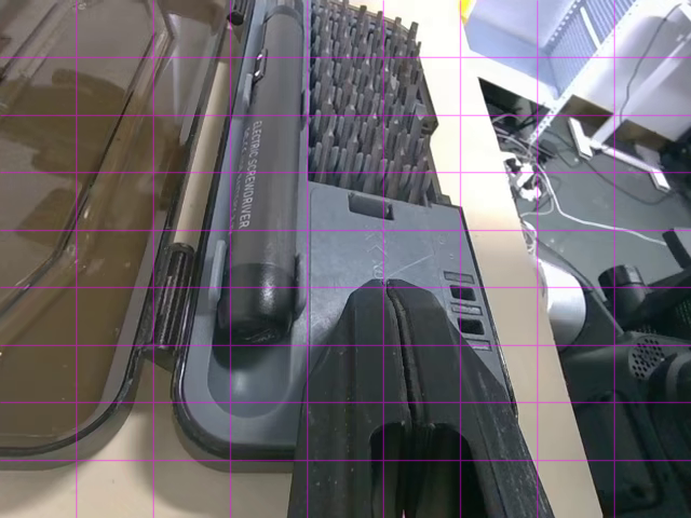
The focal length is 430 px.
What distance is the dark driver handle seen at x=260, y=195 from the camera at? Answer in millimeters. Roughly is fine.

107 mm

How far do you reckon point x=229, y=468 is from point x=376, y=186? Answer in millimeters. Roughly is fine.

93 mm

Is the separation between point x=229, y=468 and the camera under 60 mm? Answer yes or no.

no

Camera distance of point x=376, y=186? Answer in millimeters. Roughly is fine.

141 mm

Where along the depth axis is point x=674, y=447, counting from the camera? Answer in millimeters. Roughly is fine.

215 mm

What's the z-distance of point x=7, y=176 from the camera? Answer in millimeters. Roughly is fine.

107 mm

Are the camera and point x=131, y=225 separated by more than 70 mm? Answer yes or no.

yes

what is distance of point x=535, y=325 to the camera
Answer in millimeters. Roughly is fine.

150 mm

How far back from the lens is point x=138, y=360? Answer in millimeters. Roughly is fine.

93 mm

